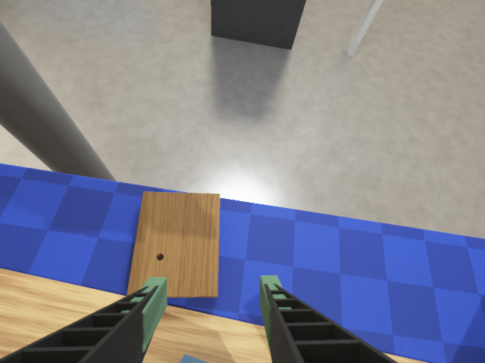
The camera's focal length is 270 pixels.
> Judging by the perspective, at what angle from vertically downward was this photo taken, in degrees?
27 deg
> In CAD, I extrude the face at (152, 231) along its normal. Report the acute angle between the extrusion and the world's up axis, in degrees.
0 deg
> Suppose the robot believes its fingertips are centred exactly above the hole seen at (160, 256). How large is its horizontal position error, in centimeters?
5 cm
